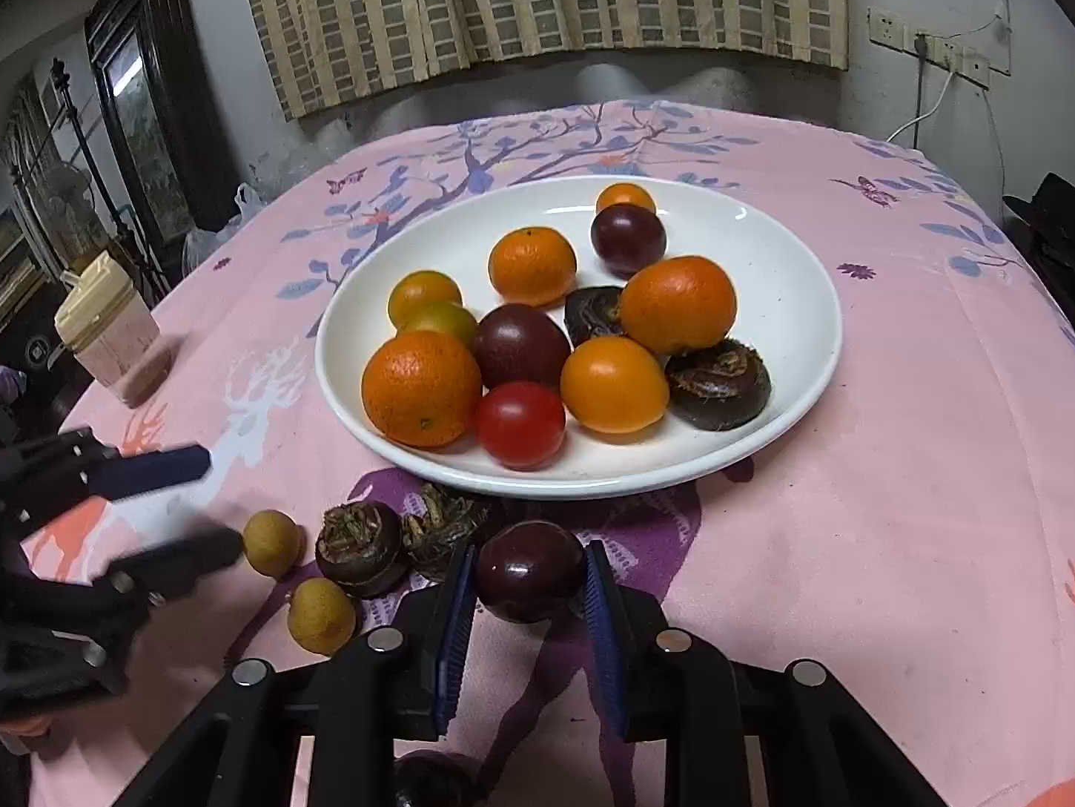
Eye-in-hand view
To grasp the dark purple fruit near <528, 580>, what opening width is needed in cm?
2.8 cm, roughly.
Of the dark purple fruit near <528, 580> and the white plate near <810, 268>, which is a longer way from the camera?
The farther one is the white plate.
Along the viewing direction, how far away is the dark cherry near <432, 795> in cm?
Depth: 9.1 cm.
